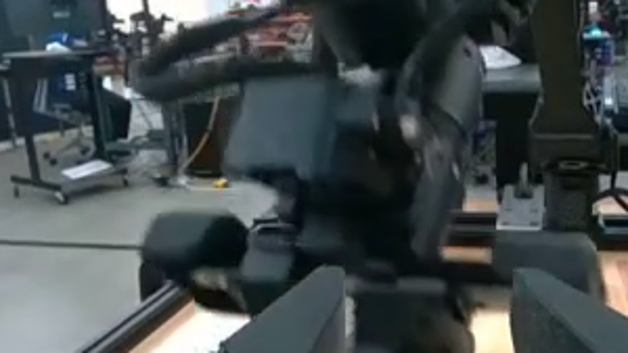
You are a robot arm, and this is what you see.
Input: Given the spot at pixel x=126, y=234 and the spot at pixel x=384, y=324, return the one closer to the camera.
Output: spot at pixel x=384, y=324
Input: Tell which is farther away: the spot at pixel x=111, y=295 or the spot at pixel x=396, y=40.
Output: spot at pixel x=111, y=295
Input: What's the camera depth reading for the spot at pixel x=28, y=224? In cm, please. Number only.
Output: 347.7
